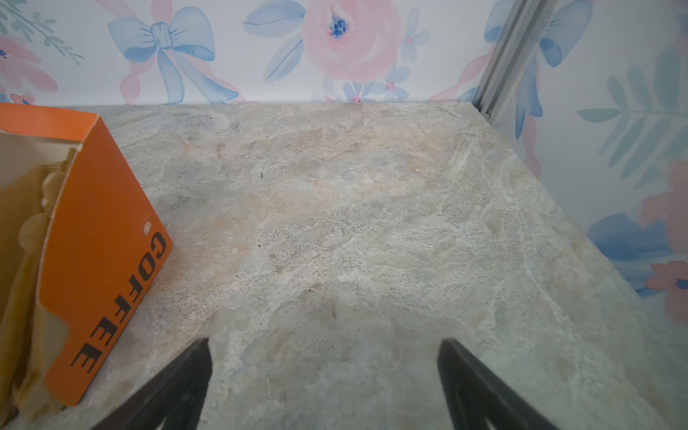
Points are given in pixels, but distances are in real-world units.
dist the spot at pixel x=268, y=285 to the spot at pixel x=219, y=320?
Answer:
about 4.0 centimeters
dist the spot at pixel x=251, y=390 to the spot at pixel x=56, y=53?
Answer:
about 52.4 centimeters
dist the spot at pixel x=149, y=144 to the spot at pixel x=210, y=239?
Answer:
about 18.7 centimeters
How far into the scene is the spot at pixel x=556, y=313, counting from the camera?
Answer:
about 17.7 centimeters
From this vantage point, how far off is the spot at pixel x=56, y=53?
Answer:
about 35.5 centimeters
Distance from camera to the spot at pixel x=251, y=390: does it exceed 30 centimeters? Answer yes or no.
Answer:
no
